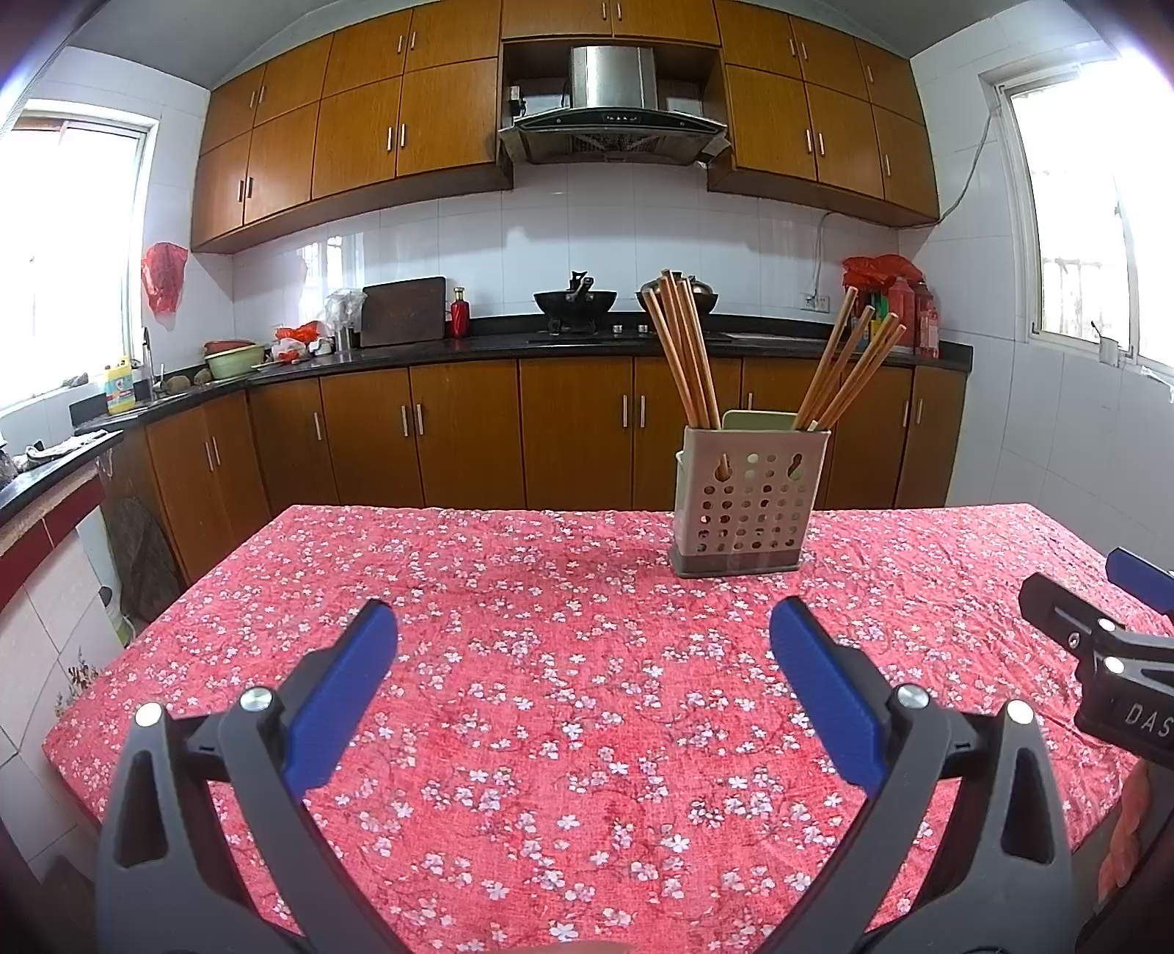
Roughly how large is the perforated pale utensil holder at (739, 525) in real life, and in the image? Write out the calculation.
Physical size ≈ 15.6 cm
Edge pixels: (743, 574), (756, 410)
Size in the image = √((756 − 743)² + (574 − 410)²) = 165 px
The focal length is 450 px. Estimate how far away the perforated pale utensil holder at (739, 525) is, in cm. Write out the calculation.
Depth = focal length × physical size ÷ size in the image = 450 × 15.6 ÷ 165 = 42.5 cm
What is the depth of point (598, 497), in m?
1.607
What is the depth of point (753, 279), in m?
1.854
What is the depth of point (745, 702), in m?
0.257
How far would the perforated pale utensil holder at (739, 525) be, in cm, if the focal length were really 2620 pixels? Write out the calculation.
Depth = focal length × physical size ÷ size in the image = 2620 × 15.6 ÷ 165 = 247.7 cm
